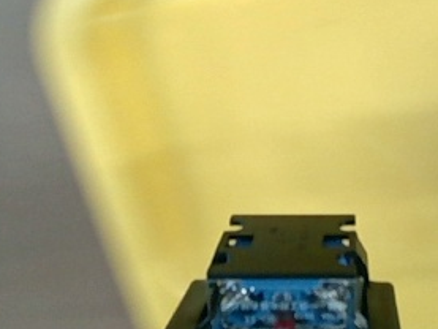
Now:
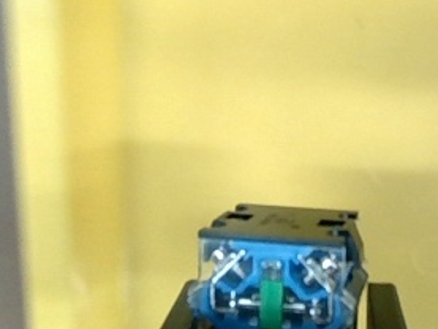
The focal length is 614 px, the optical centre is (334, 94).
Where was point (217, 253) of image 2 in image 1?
moved
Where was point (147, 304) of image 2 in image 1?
hidden
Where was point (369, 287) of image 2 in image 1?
on the gripper
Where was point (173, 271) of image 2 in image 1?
hidden
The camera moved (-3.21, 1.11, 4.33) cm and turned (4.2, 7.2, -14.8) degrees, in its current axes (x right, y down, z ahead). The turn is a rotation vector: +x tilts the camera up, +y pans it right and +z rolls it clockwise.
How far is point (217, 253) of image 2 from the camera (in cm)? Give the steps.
Match in image 1: it moved, so can't triangulate
Estimated depth: about 13.2 cm
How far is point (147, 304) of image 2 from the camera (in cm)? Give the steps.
Match in image 1: hidden, so can't triangulate
Estimated depth: about 23.1 cm
